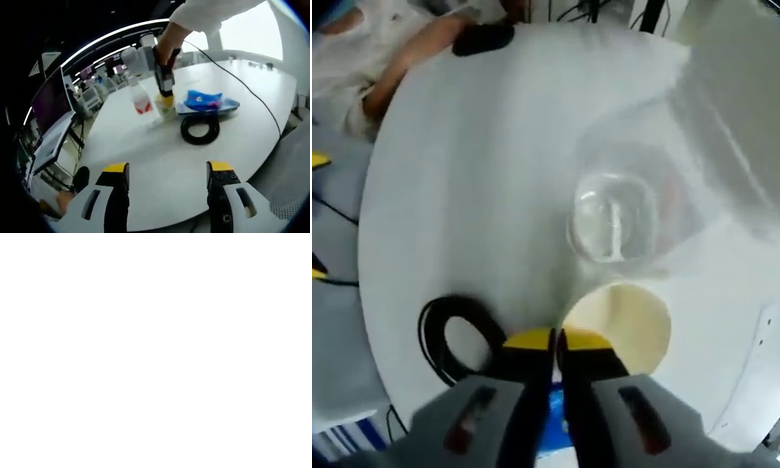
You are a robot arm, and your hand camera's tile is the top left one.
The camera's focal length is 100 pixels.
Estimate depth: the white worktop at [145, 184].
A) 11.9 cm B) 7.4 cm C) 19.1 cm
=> C
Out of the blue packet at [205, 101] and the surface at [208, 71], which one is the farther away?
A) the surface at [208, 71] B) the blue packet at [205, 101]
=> A
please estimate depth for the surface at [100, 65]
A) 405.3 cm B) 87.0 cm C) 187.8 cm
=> A
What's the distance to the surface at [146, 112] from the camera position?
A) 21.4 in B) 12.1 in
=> B
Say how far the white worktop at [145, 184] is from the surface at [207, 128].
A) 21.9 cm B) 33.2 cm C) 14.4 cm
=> A
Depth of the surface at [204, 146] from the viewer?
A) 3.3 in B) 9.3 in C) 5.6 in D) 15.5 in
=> B
